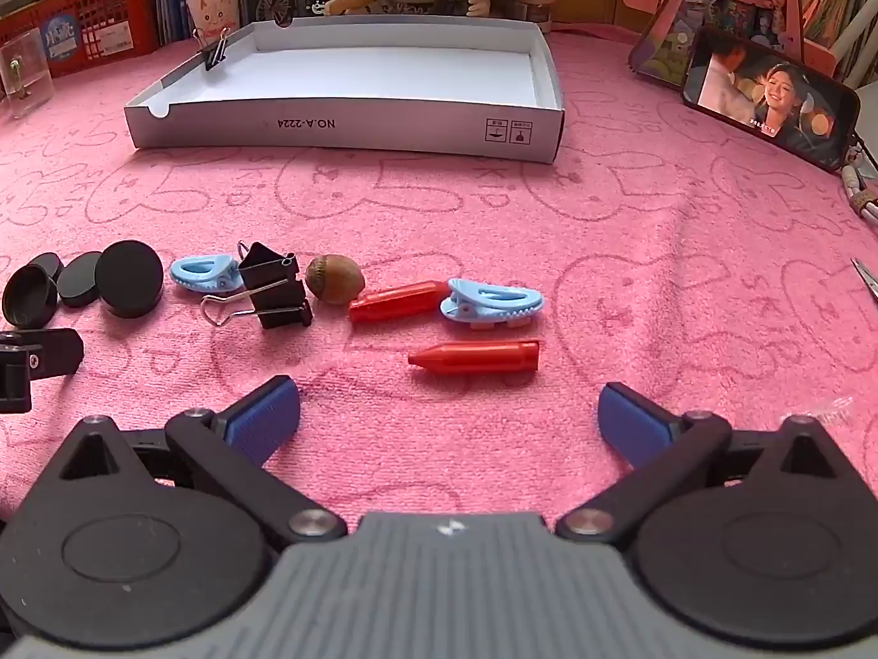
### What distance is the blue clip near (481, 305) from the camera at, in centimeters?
Around 18 cm.

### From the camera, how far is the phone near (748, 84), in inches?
Approximately 13 in.

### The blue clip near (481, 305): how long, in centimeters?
Maybe 4 cm.

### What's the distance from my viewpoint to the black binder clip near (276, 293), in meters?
Around 0.17 m.

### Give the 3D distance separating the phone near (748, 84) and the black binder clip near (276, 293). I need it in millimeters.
Approximately 407 mm.

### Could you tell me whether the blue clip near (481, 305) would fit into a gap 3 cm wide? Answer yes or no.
Yes

